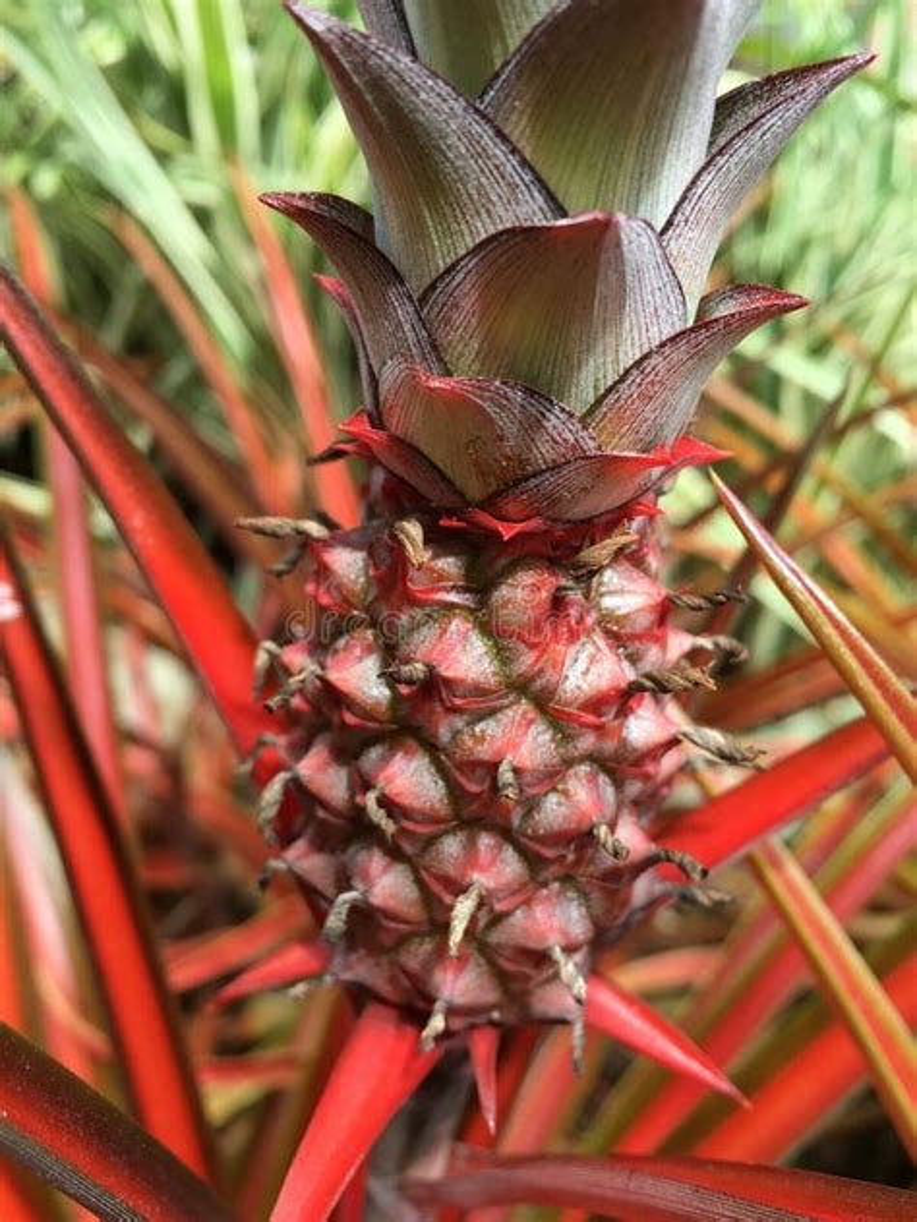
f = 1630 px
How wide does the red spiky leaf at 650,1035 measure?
About 0.8 cm.
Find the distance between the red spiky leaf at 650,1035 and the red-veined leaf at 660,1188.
About 4.4 cm.
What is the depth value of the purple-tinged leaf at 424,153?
About 25.9 cm.
